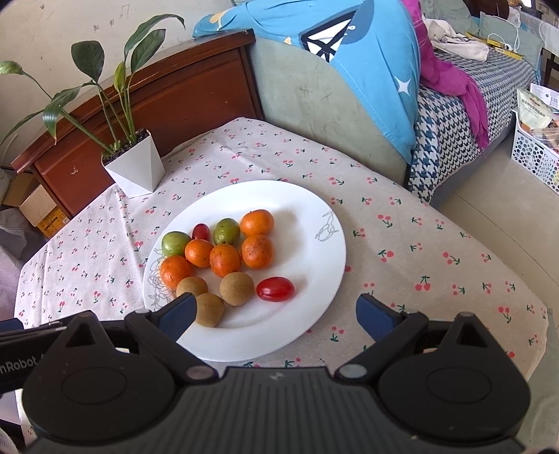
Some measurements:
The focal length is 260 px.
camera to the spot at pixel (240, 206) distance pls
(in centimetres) approx. 29 cm
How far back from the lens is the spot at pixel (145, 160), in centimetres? approx. 35 cm
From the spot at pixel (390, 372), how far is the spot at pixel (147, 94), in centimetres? approx. 48 cm
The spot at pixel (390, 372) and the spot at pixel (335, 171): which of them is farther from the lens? the spot at pixel (335, 171)
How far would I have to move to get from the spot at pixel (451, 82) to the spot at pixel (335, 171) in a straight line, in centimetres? approx. 29 cm
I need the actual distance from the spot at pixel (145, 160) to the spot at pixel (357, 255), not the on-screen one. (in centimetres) approx. 32 cm
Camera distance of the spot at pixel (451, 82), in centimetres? approx. 31 cm
